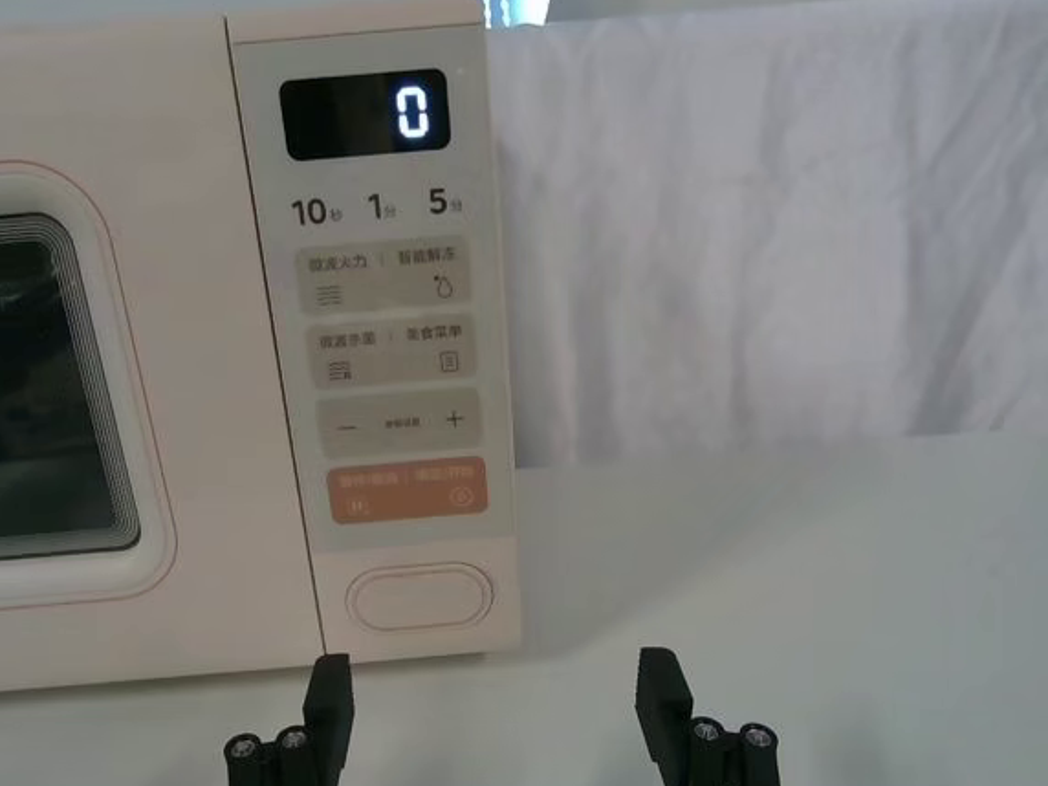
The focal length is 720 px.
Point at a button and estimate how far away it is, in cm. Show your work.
Pixel: (418, 596)
Edges: (346, 604), (492, 589)
Apparent size = √((492 − 346)² + (604 − 589)²) = 147 px
Physical size ≈ 5.7 cm
Distance = focal length × physical size / apparent size = 720 × 5.7 / 147 = 27.9 cm
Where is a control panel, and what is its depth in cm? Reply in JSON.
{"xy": [382, 338], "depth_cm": 24.9}
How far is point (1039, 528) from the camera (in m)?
0.39
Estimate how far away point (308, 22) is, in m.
0.22
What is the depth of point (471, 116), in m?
0.23
